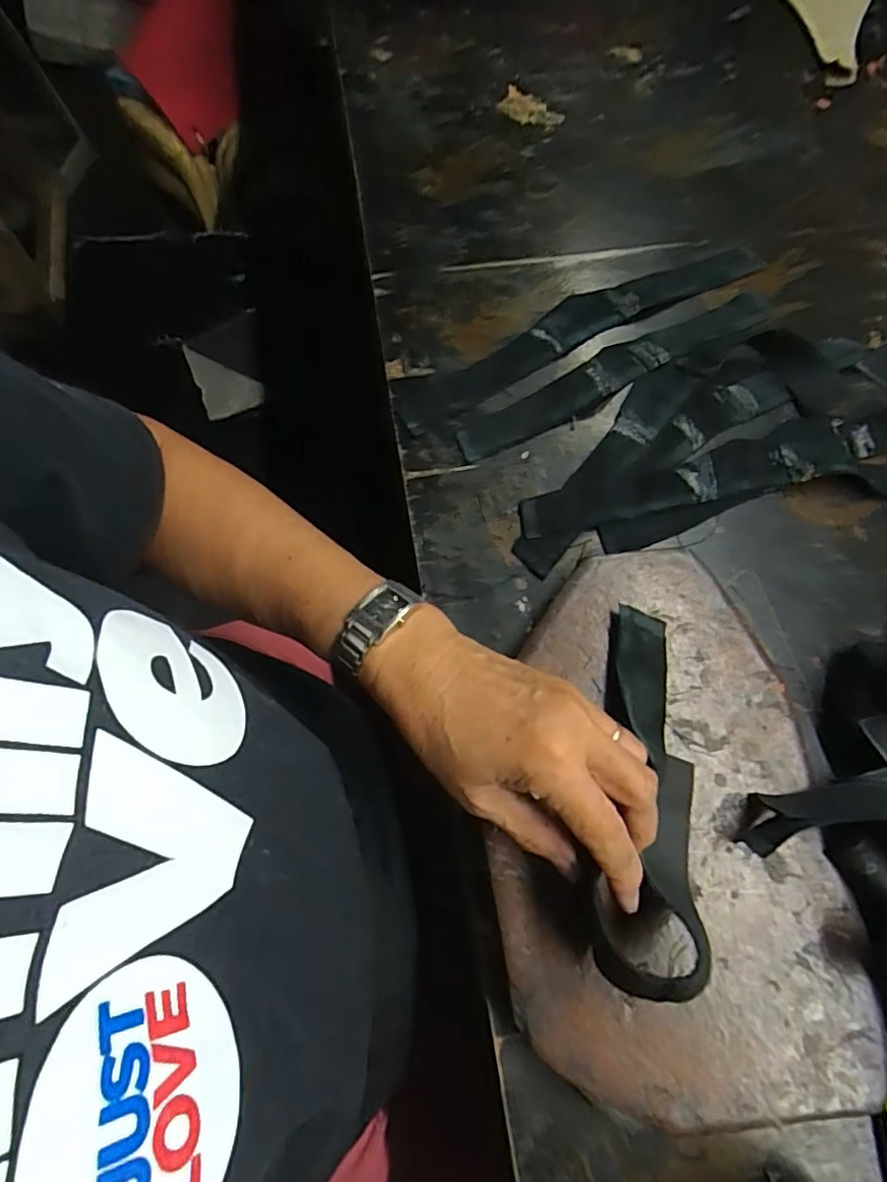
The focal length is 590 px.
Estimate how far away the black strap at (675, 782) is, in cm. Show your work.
Edge pixels: (622, 604), (660, 1002)
True size ≈ 20.1 cm
Size in pixels = √((660 - 622)² + (1002 - 604)²) = 400 px
Depth = focal length · true size / size in pixels = 590 · 20.1 / 400 = 29.6 cm
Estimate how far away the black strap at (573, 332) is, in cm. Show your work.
Edge pixels: (399, 420), (736, 249)
True size ≈ 27.4 cm
Size in pixels = √((736 - 399)² + (420 - 249)²) = 378 px
Depth = focal length · true size / size in pixels = 590 · 27.4 / 378 = 42.8 cm
